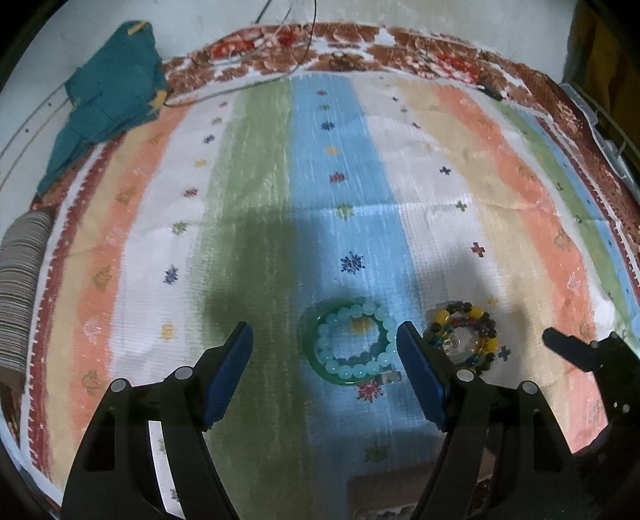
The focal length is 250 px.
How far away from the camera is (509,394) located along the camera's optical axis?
6.3 centimetres

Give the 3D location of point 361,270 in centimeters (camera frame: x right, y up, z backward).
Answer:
(3.5, -0.6, -22.9)

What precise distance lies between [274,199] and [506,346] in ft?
0.973

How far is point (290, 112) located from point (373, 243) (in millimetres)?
278

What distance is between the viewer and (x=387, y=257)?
0.233 meters

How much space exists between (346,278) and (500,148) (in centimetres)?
38.5

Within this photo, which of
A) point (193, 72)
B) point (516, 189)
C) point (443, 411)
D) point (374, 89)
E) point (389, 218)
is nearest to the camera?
point (443, 411)

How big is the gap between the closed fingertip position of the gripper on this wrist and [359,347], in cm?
8.2

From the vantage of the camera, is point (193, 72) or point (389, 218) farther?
point (193, 72)

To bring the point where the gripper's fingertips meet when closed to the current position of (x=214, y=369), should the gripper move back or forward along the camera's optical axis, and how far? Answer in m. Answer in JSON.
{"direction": "back", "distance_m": 0.050}

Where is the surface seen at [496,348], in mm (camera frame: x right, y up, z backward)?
(168, -83, -188)

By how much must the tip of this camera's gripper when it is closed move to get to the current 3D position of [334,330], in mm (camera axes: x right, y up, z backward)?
(9, -22, -75)

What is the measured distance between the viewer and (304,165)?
292mm

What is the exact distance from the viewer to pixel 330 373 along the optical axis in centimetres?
18.8

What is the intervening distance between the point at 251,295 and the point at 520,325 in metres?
0.280

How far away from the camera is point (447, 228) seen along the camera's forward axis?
246 millimetres

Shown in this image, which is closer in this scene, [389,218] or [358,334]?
[358,334]

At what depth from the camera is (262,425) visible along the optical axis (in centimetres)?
16.3

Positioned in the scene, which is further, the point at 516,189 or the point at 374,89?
the point at 374,89

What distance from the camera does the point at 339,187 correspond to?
0.273 meters

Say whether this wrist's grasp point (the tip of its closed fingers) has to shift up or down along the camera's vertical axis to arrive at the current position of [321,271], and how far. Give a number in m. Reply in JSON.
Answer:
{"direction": "up", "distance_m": 0.028}

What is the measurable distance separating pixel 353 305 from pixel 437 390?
5.69 inches

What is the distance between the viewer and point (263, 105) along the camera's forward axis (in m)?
0.364

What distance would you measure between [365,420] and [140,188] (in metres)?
0.413

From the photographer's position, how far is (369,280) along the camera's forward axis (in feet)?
0.737

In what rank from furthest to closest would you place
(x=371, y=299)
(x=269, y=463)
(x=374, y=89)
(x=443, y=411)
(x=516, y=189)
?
1. (x=374, y=89)
2. (x=516, y=189)
3. (x=371, y=299)
4. (x=269, y=463)
5. (x=443, y=411)

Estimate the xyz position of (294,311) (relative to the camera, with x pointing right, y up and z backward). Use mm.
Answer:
(-26, -41, -212)
